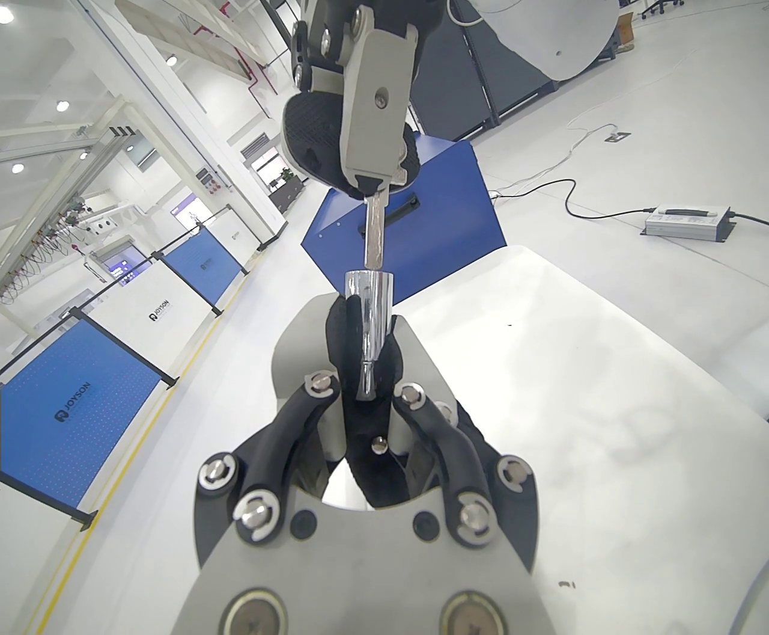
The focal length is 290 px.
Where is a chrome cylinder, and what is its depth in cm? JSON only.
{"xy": [369, 285], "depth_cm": 10.8}
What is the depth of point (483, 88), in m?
3.168
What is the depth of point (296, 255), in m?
4.321
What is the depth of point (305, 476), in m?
0.074
